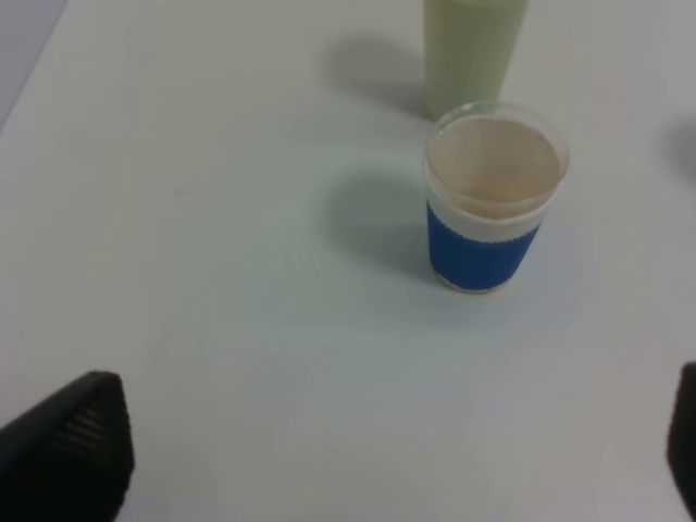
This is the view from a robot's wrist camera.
the surface at <489, 132> z distance from camera - 0.370m.
the surface at <637, 193> compared to the surface at <305, 439>, nearer - The surface at <305, 439>.
camera range to the surface at <258, 467> - 0.350m.
depth reading for the surface at <518, 494> - 0.341m.
the surface at <459, 327> range from camera - 0.399m.
camera depth of the surface at <401, 434> - 0.359m.
the surface at <258, 467> to the surface at <489, 132> straight line - 0.222m.
